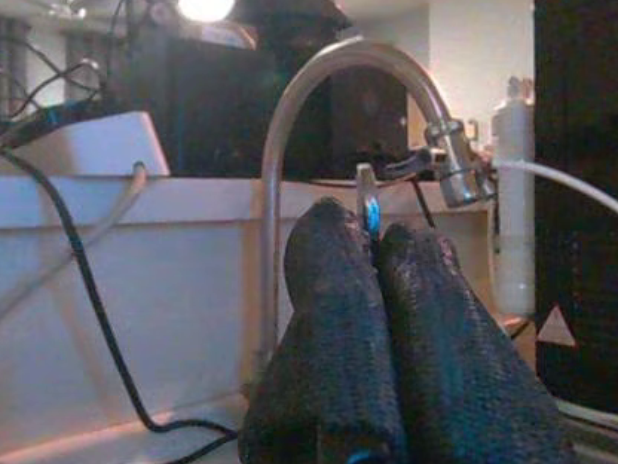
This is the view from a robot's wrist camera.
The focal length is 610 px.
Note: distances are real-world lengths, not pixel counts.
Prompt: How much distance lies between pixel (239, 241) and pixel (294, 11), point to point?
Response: approximately 28.8 cm

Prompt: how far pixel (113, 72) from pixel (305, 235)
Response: approximately 61.8 cm

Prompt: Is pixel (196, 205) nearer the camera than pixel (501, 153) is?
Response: yes

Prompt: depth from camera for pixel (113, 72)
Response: approximately 64.7 cm

